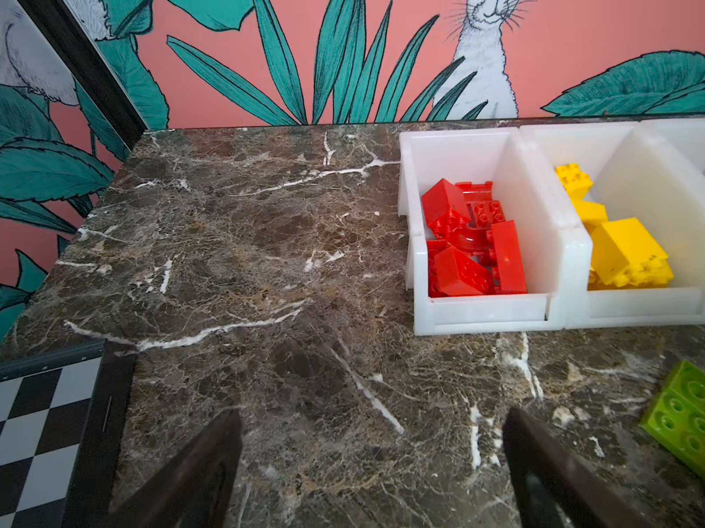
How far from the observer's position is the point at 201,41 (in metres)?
0.40

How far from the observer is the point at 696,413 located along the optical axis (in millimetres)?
206

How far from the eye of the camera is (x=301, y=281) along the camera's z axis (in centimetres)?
30.6

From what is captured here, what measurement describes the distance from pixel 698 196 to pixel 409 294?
0.812 feet

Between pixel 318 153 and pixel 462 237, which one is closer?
pixel 462 237

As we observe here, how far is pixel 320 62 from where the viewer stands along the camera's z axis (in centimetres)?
41.3

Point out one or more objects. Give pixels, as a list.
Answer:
- checkered board [10, 434]

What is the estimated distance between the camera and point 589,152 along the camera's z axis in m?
0.30

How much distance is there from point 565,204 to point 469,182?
11.5cm

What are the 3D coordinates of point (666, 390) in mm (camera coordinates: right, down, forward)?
(240, 90, 215)

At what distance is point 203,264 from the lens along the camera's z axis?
0.33 metres

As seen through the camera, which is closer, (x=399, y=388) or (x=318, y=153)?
(x=399, y=388)

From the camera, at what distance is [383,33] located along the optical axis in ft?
1.25

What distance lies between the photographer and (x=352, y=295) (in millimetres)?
293

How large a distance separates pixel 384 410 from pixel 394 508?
0.06m

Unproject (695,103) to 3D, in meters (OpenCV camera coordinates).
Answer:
(0.539, -0.235, 0.428)

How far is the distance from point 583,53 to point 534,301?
1.269 ft

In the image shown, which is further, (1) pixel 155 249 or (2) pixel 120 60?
(2) pixel 120 60
